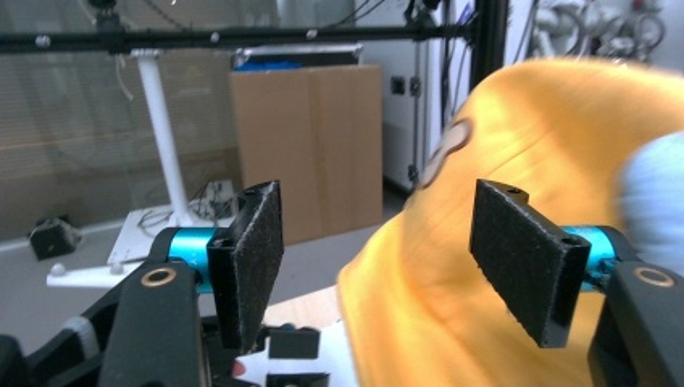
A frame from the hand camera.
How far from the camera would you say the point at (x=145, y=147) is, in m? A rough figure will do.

The distance between the lens and the point at (x=145, y=147) is 2.2 m.

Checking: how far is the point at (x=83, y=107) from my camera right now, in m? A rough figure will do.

The distance from the camera to the point at (x=83, y=107) is 2.0 m.

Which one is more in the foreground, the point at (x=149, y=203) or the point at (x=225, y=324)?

The point at (x=149, y=203) and the point at (x=225, y=324) differ in depth, and the closer of them is the point at (x=225, y=324).

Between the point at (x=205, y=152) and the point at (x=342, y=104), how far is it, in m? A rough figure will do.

Between the point at (x=342, y=104) and the point at (x=205, y=152), the distance is 1.1 m.

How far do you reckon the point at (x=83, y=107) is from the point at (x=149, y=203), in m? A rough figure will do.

distance from the point at (x=83, y=107) to the point at (x=149, y=203) is roughly 0.7 m

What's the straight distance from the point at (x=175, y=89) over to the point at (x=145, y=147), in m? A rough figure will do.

The distance separating the point at (x=175, y=89) and the point at (x=145, y=147) is roughly 0.4 m.

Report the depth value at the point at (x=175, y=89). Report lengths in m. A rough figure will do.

The distance between the lens and the point at (x=175, y=89) is 2.1 m.

